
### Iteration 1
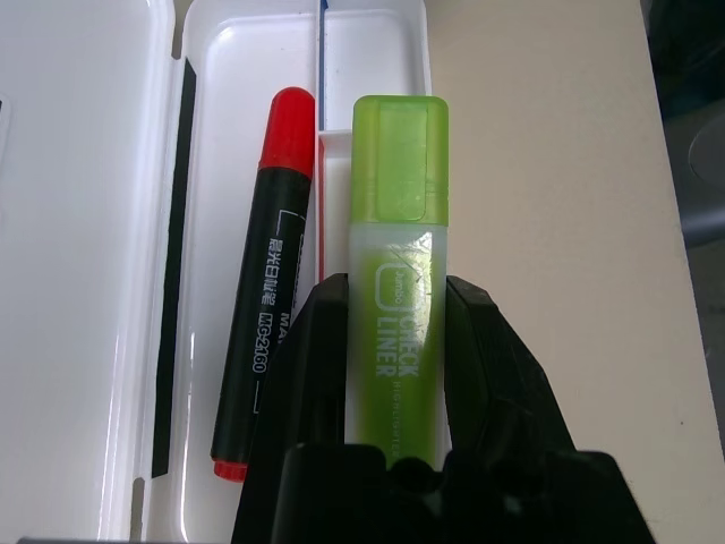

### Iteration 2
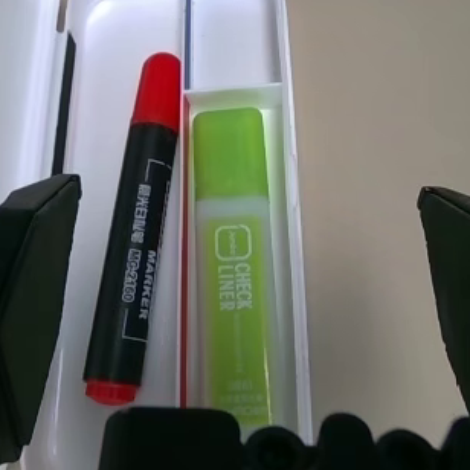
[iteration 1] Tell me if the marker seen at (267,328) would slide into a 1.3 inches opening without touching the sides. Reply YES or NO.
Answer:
YES.
